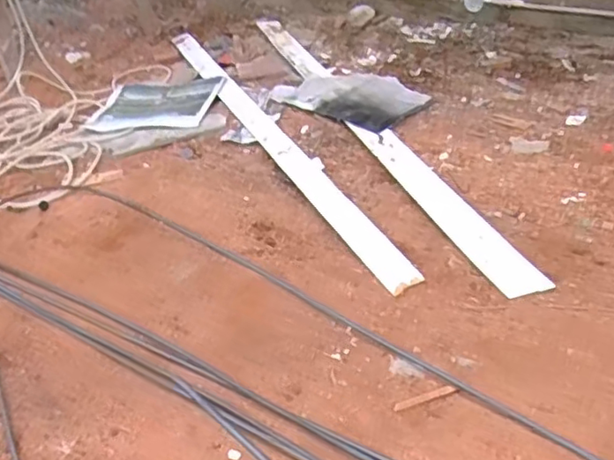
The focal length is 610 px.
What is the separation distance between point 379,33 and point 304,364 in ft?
4.365

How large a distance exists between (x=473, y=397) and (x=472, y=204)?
19.48 inches

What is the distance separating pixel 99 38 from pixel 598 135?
175.9 centimetres

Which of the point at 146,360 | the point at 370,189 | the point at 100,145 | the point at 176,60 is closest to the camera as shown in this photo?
the point at 146,360

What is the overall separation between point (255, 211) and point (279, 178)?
0.141 metres

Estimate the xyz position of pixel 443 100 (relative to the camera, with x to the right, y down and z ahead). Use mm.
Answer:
(338, -322, 1519)

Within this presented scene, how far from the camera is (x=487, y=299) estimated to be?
3.158 feet

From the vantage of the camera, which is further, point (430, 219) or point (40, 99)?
point (40, 99)

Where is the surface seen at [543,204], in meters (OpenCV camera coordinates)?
(0.446, -0.049, 1.155)

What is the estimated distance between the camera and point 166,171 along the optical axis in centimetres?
142.4

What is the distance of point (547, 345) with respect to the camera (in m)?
0.860

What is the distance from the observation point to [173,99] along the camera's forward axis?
1.739m

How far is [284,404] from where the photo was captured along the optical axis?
80.8 centimetres

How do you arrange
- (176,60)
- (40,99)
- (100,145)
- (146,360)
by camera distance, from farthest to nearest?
(176,60) > (40,99) > (100,145) > (146,360)

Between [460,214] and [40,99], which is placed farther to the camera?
[40,99]

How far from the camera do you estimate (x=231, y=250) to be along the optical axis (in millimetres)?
1122

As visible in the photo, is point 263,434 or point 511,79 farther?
point 511,79

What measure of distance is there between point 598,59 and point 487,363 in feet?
3.653

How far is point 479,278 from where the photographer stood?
3.309 ft

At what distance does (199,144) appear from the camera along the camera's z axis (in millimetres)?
1521

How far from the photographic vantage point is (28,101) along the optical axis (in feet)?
5.827

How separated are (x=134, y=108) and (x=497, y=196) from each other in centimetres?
104.7

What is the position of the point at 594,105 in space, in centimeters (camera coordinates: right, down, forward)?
(66.2, -28.8, 141.3)
